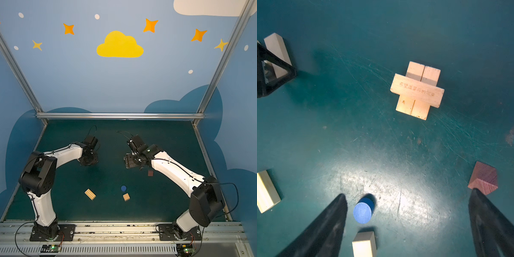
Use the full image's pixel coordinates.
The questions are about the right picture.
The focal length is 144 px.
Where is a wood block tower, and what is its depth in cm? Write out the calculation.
Position in the image: (416, 91)
Edges: (393, 81), (442, 98)
Span in the image = sqrt((442 - 393)^2 + (98 - 81)^2) = 52 px
Physical span ≈ 7.3 cm
Depth = focal length * physical span / span in the image = 144 * 7.3 / 52 = 20.2 cm
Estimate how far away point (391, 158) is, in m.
0.23
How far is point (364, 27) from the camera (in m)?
0.25
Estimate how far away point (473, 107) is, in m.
0.22
